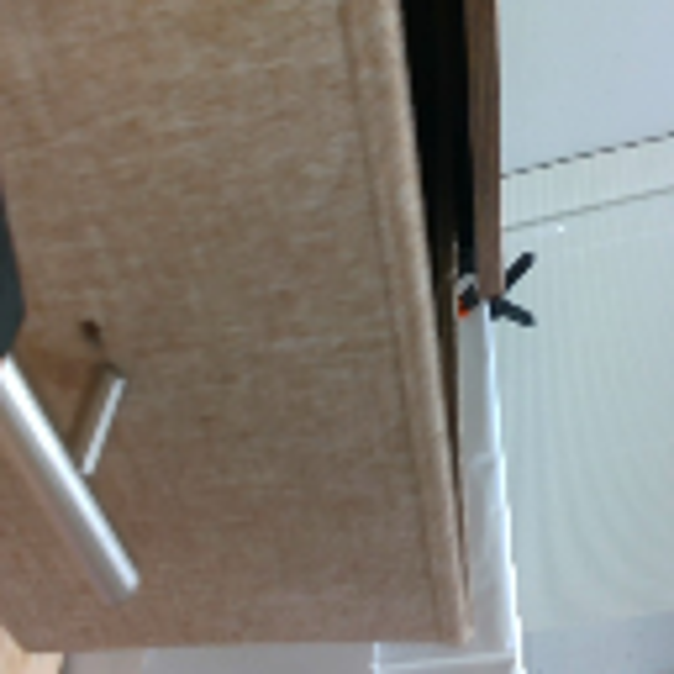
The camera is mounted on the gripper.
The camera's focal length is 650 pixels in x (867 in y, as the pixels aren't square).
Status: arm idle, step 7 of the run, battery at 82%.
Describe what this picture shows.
A close, tilted view of a brown, fabric-textured cabinet or drawer front with a silver metal handle, beside a pale surface.
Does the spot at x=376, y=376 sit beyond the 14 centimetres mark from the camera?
Yes
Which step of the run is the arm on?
Step 7.
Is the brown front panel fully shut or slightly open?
It is slightly open, with a dark gap along its edge.
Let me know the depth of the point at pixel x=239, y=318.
17.6 centimetres
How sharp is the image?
Blurry and low resolution.
